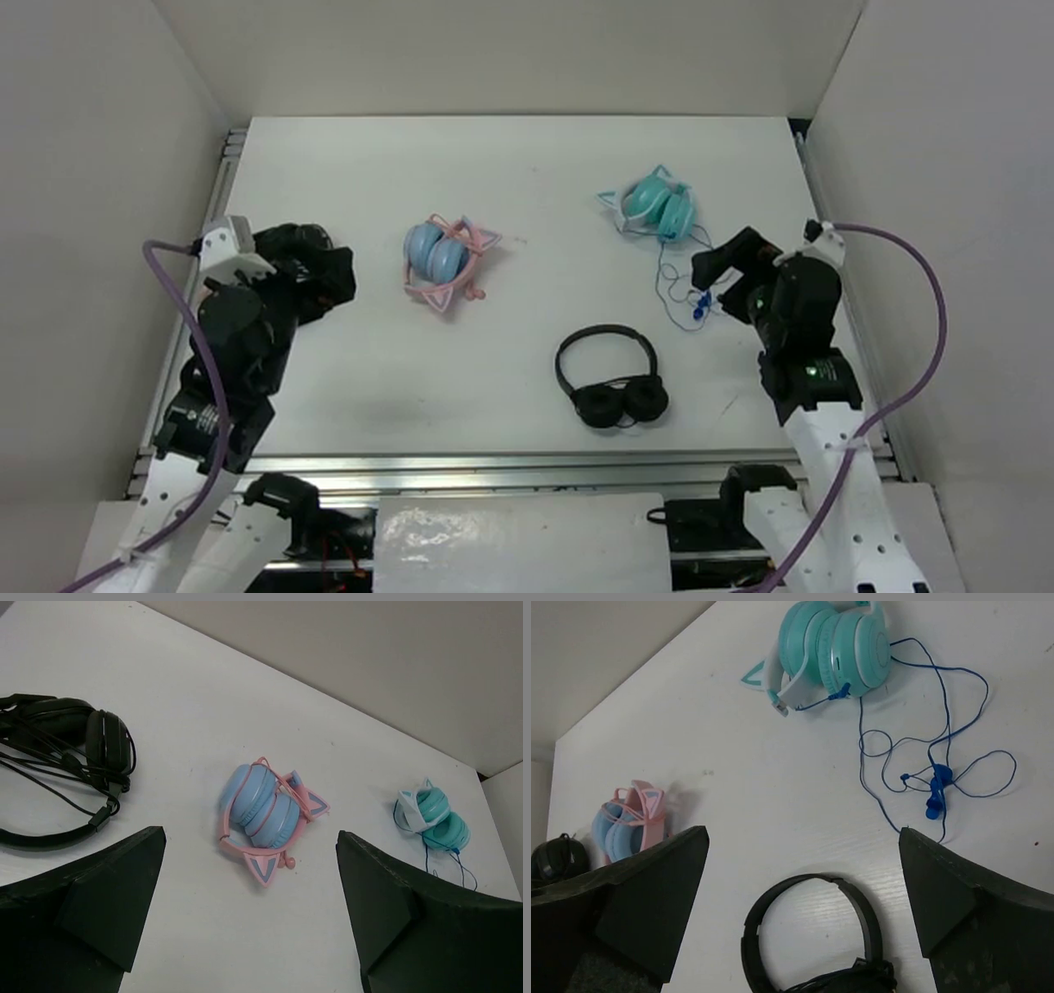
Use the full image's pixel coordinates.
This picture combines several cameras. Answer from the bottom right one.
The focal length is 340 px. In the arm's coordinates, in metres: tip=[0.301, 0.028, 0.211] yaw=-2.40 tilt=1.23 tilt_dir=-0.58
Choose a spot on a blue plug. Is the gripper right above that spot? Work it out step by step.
Blue plug: pixel (936, 795)
Spot straight below the gripper: (931, 863)
Error right in the picture ≈ 0.014 m
Error up in the picture ≈ 0.058 m
Picture right, in the arm's axes = (cos(yaw), sin(yaw)) = (cos(-2.40), sin(-2.40)) = (-0.737, -0.675)
Picture up, in the arm's axes = (-sin(yaw), cos(yaw)) = (0.675, -0.737)
Move = error right * picture right + error up * picture up = 0.014 * (-0.737, -0.675) + 0.058 * (0.675, -0.737) = (0.029, -0.052) m
New position = tip + move = (0.301, 0.028) + (0.029, -0.052) = (0.330, -0.024) m
Length of the move = sqrt(0.029^2 + (-0.052)^2) = 0.060 m
Lined up (within 0.02 m)? 0.060 >= 0.02, so no
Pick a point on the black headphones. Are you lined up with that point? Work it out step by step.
Black headphones: pixel (807, 933)
Spot straight below the gripper: (931, 863)
Error right in the picture ≈ -0.134 m
Error up in the picture ≈ -0.068 m
Picture right, in the arm's axes = (cos(yaw), sin(yaw)) = (cos(-2.40), sin(-2.40)) = (-0.737, -0.675)
Picture up, in the arm's axes = (-sin(yaw), cos(yaw)) = (0.675, -0.737)
Move = error right * picture right + error up * picture up = -0.134 * (-0.737, -0.675) + (-0.068) * (0.675, -0.737) = (0.053, 0.141) m
New position = tip + move = (0.301, 0.028) + (0.053, 0.141) = (0.354, 0.169) m
Length of the move = sqrt(0.053^2 + 0.141^2) = 0.151 m
Lined up (within 0.02 m)? 0.151 >= 0.02, so no
